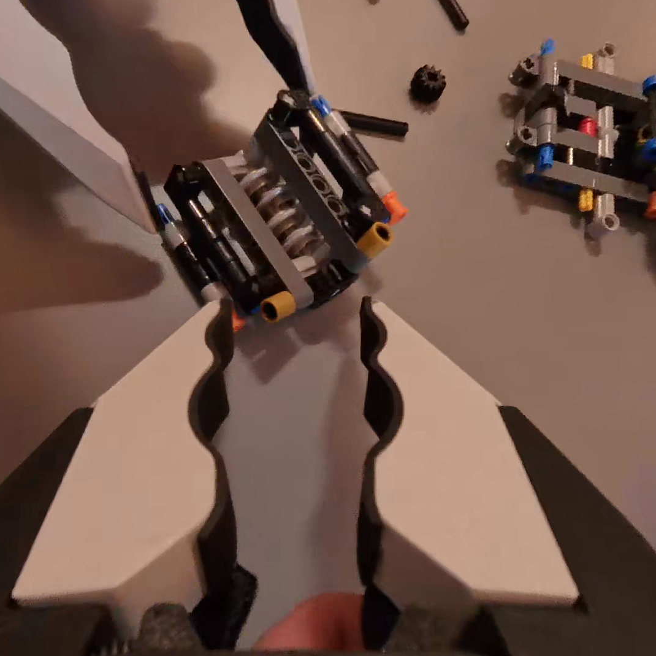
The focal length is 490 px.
the spot at pixel 37,360 depth estimate ... 14cm.
the spot at pixel 633,509 depth estimate ... 18cm.
the spot at pixel 46,343 depth estimate ... 15cm.
